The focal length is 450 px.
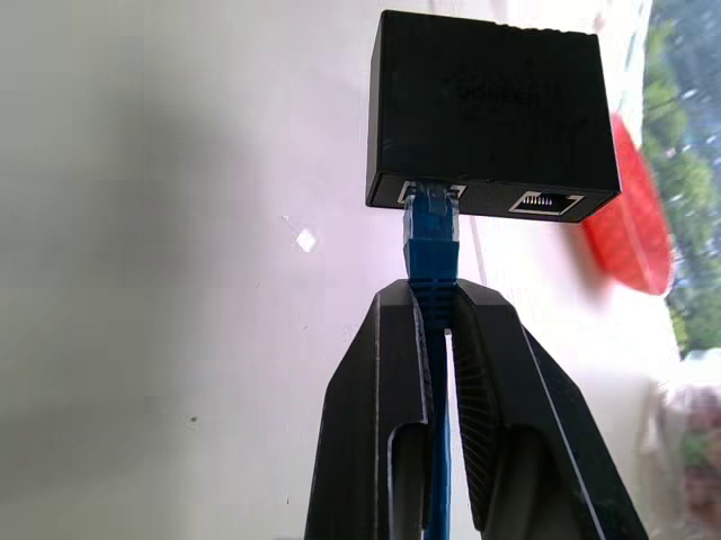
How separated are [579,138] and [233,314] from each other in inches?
4.24

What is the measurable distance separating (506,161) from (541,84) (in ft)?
0.068

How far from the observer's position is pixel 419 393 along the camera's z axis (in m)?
0.064

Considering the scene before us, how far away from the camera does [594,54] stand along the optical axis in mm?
104

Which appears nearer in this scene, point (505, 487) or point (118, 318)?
point (505, 487)

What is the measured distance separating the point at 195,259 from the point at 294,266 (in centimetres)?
3.6

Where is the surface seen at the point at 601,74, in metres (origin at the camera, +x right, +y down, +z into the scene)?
(0.058, -0.046, 0.103)

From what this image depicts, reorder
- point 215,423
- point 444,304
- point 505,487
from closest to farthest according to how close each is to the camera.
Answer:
point 505,487 < point 444,304 < point 215,423

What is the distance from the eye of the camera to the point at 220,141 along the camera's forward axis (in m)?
0.157

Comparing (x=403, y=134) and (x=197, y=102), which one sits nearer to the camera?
(x=403, y=134)

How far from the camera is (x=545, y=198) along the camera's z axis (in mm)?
101

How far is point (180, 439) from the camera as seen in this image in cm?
11.9

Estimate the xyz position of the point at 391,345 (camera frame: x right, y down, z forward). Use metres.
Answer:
(0.006, 0.012, 0.071)

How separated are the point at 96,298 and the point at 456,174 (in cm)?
9.7

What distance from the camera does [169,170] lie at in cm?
14.1

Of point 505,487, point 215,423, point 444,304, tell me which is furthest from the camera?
point 215,423

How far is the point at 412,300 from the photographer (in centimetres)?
8.5

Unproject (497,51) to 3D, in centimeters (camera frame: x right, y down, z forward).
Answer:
(3.3, -5.0, 10.1)

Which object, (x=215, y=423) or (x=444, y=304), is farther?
(x=215, y=423)

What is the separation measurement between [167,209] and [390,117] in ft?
0.257

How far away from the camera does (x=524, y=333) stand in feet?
0.240

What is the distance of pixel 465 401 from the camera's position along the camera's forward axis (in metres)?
0.074
